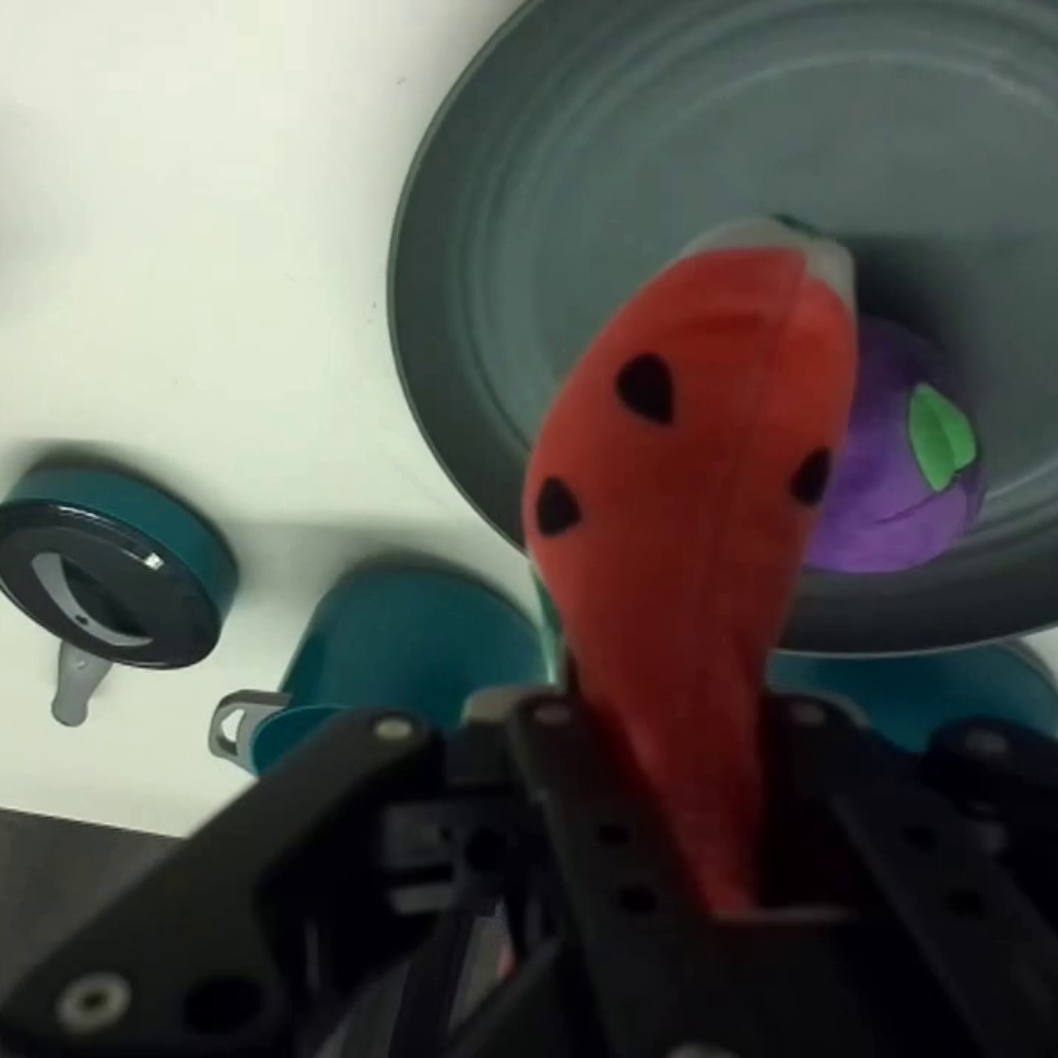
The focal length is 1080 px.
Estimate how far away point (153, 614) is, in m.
0.48
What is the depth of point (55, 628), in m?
0.51
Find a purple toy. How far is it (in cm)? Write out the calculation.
Location: (898, 516)
Opposite edges: (884, 572), (935, 350)
Size in the image = √((935 - 884)² + (572 - 350)²) = 228 px
True size ≈ 5.7 cm
Distance from the camera = focal length × true size / size in the image = 1080 × 5.7 / 228 = 27.0 cm
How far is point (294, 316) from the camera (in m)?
0.37
